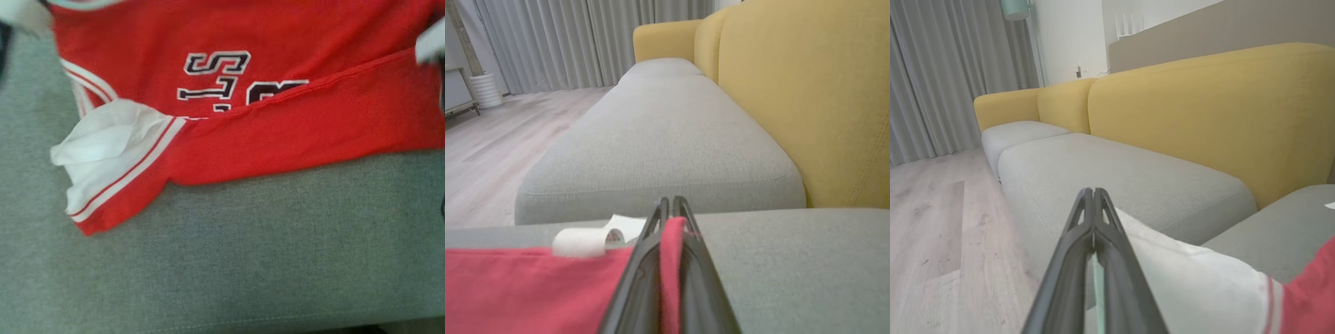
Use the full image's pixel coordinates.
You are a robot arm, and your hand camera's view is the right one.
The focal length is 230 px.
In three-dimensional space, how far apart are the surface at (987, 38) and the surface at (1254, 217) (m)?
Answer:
3.449 metres
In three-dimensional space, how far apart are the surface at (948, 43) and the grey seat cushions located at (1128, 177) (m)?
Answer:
3.163 metres
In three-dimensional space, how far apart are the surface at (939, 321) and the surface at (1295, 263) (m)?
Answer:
0.907 metres
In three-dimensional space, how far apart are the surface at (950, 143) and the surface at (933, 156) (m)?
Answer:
0.256 metres
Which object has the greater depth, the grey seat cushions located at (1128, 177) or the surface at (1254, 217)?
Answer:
the grey seat cushions located at (1128, 177)
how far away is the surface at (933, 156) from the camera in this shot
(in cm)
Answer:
271.6 centimetres
